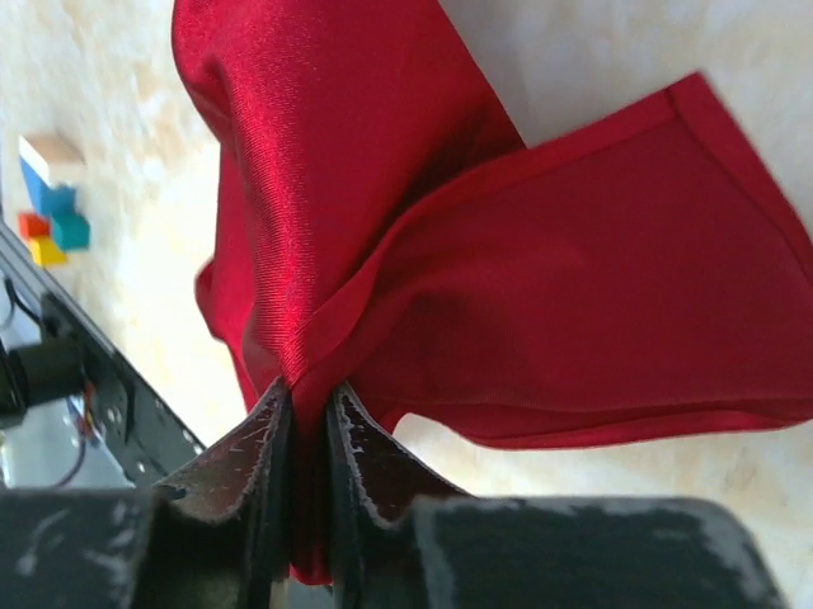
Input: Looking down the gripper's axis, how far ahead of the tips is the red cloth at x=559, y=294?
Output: 1.8 in.
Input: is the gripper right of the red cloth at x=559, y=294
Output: No.
